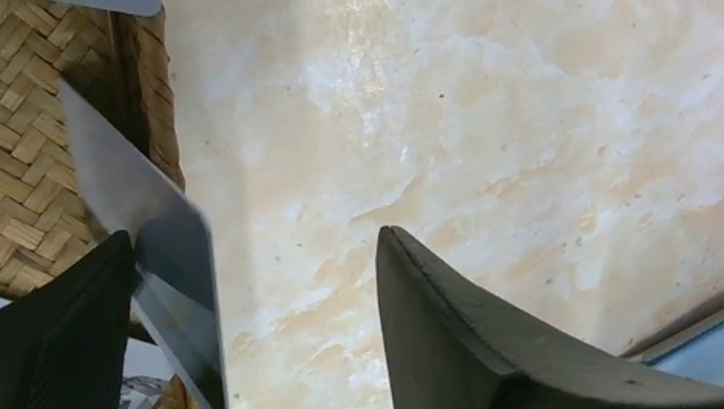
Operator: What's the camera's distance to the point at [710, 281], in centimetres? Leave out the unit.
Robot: 32.0
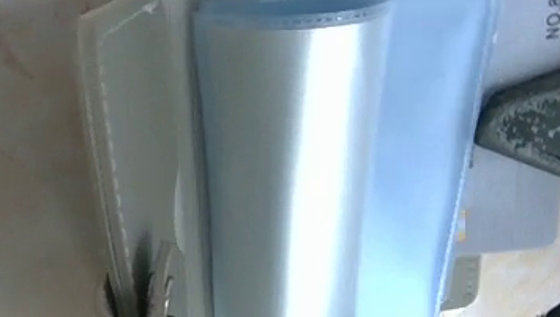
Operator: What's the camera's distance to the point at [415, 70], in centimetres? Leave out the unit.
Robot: 16.3
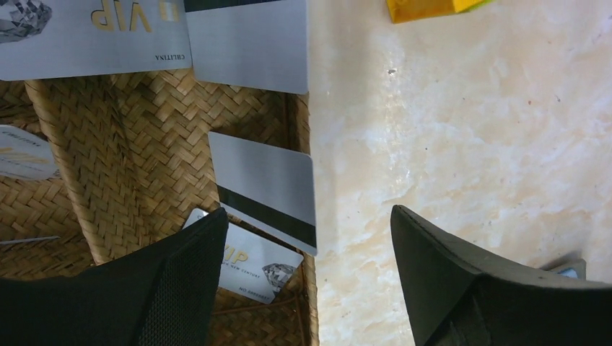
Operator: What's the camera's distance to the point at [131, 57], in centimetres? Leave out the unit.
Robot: 14.0
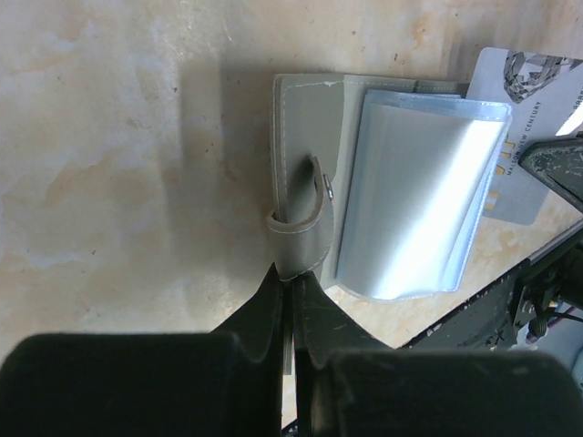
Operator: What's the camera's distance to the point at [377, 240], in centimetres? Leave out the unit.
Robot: 17.9
